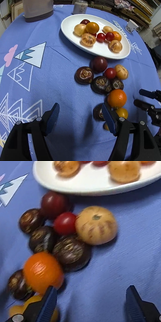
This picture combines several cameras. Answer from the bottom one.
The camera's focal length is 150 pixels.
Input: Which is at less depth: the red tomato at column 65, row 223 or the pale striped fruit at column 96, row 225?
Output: pale striped fruit
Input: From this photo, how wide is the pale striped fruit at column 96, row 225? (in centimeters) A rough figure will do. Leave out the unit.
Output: 4
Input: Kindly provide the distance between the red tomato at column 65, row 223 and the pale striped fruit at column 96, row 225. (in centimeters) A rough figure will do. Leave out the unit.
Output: 4
